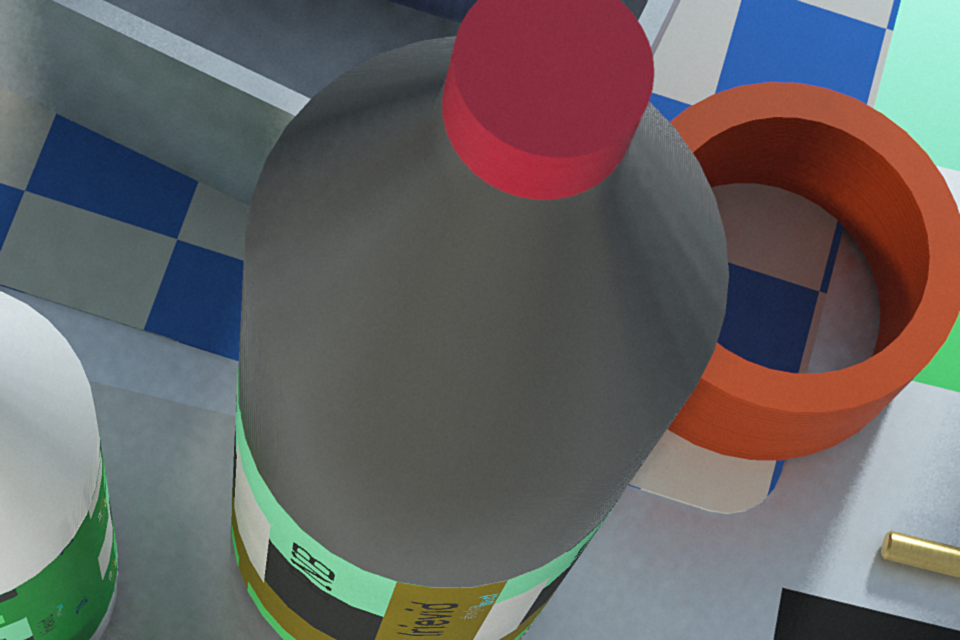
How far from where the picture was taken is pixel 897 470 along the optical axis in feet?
2.11

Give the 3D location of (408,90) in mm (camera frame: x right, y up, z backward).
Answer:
(-12, 38, -363)

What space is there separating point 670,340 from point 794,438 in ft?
0.80

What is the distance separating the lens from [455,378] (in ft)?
1.20

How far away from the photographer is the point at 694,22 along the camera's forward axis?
2.244 feet

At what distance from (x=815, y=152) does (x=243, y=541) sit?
8.37 inches

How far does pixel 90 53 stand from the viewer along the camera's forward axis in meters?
0.60

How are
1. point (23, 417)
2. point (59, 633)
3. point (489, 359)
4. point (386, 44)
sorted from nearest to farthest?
point (489, 359)
point (23, 417)
point (59, 633)
point (386, 44)

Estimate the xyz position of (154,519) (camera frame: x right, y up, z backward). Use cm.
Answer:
(-9.0, -5.5, -61.4)

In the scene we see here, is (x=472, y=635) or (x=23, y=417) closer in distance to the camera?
(x=23, y=417)

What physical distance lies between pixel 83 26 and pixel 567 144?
0.961ft

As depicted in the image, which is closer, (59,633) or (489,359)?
(489,359)

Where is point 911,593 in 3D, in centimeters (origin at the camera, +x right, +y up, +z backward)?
(12.3, -7.8, -63.2)

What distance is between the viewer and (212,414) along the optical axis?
626mm

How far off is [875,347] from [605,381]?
29.6cm

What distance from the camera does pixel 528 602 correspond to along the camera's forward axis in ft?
1.65

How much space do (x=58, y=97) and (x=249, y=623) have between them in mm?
162

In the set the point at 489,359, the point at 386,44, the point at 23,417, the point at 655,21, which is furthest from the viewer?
the point at 386,44

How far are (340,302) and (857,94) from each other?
34.8 cm

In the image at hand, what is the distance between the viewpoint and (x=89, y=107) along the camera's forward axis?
2.078 feet

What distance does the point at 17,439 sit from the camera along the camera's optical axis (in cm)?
44.8

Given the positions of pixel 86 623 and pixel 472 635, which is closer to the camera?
pixel 472 635

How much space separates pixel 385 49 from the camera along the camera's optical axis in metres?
0.67
